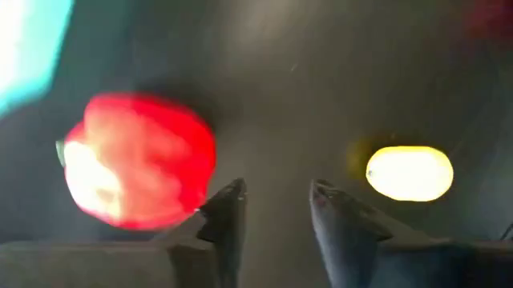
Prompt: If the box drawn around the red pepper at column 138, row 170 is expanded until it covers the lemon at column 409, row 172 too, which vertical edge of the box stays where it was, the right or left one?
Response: Left

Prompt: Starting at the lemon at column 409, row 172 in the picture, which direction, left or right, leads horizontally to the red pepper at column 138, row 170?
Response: Left

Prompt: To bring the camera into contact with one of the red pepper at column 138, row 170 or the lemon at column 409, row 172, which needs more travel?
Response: The lemon

